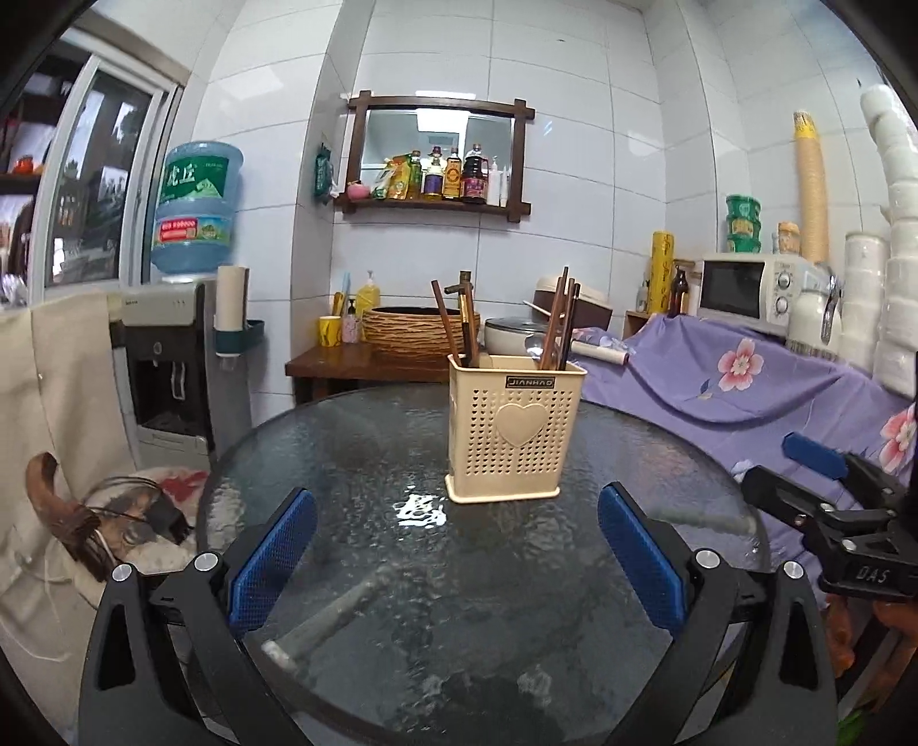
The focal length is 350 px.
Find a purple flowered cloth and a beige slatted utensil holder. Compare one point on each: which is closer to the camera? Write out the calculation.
Purple flowered cloth: pixel (722, 387), depth ≈ 78.7 cm
Beige slatted utensil holder: pixel (511, 412), depth ≈ 35.5 cm
Depths: 35.5 < 78.7
Answer: beige slatted utensil holder
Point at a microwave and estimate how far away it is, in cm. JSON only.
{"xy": [750, 291], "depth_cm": 79.5}
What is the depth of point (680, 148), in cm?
110.2
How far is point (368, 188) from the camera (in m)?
1.164
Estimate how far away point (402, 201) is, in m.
1.183
